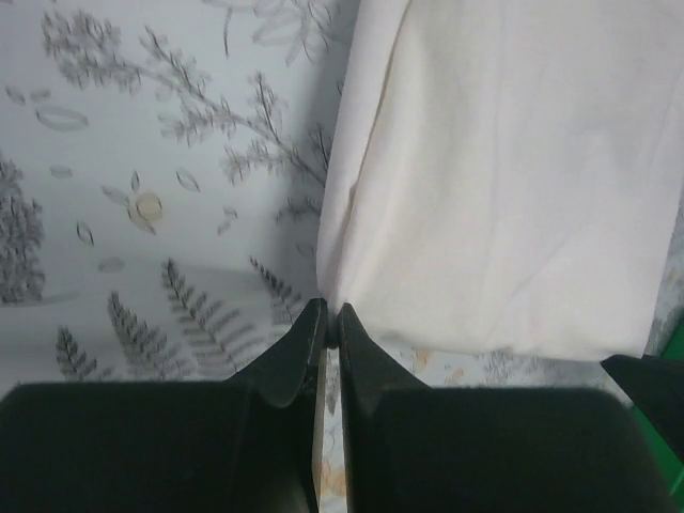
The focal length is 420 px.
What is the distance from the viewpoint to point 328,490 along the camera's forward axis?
0.745ft

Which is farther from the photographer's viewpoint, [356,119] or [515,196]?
[515,196]

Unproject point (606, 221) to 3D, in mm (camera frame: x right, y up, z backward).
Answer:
(156, 22, -237)

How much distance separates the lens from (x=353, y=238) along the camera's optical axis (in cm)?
14.6

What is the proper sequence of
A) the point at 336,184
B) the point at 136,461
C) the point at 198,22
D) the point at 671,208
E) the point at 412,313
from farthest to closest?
the point at 671,208
the point at 412,313
the point at 336,184
the point at 198,22
the point at 136,461

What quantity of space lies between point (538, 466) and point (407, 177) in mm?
134

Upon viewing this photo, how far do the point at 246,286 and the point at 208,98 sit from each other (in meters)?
0.066

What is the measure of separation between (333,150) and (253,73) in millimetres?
34

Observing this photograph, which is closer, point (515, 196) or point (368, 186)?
point (368, 186)

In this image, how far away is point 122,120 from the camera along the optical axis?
0.116 m

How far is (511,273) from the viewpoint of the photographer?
0.210 m

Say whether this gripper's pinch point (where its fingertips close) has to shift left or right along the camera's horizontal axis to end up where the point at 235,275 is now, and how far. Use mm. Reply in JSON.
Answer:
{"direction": "left", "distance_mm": 34}

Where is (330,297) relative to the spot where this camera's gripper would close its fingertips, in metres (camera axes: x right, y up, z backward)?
(0.000, 0.005, -0.001)

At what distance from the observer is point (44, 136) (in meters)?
0.108

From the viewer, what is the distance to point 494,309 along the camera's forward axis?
209 millimetres

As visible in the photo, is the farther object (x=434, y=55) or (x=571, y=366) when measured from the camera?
(x=571, y=366)

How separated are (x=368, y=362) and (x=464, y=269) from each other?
111 millimetres

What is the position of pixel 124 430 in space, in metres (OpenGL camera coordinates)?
(-0.016, -0.013, -0.032)

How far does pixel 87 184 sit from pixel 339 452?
0.175 meters

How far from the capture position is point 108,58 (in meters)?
0.109

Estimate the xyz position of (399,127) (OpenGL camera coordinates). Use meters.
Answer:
(0.023, 0.046, -0.145)

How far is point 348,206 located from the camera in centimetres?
14.3

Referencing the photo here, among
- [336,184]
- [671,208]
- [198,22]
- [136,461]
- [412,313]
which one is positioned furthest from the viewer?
[671,208]

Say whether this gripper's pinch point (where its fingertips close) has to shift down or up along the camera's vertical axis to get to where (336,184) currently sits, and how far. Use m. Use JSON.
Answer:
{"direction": "up", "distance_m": 0.043}

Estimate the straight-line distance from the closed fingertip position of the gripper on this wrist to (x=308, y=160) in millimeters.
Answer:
54

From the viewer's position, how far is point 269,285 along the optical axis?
0.160 meters

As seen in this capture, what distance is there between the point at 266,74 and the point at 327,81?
0.022 metres
